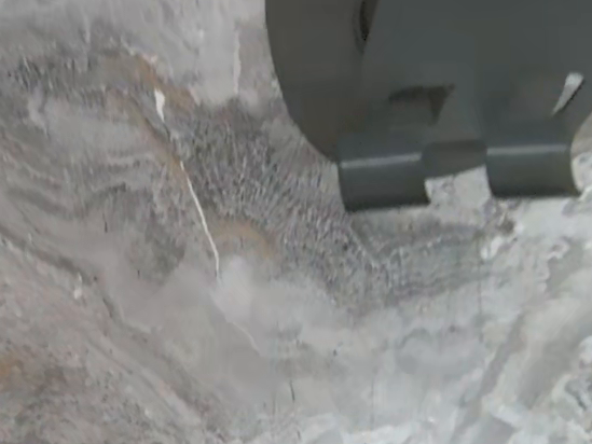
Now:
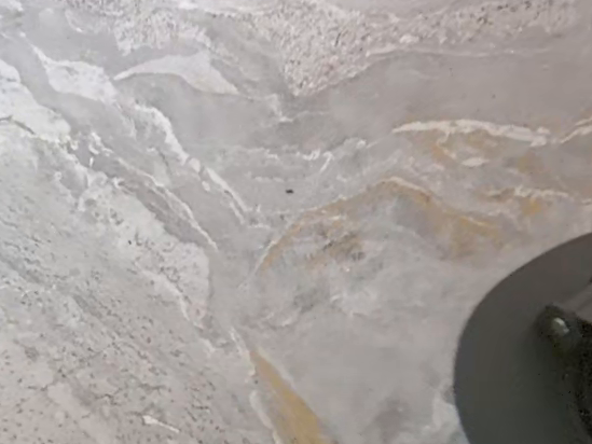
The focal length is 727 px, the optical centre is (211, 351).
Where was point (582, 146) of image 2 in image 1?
out of view
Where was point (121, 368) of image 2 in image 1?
out of view
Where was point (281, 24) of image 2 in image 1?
out of view
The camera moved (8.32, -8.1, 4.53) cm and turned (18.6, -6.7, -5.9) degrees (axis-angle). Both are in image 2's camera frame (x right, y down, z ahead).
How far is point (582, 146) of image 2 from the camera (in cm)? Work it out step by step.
In image 1: out of view, so can't triangulate
Depth ≈ 19.9 cm
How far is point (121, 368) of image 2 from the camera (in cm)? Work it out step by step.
In image 1: out of view, so can't triangulate
Depth ≈ 19.2 cm
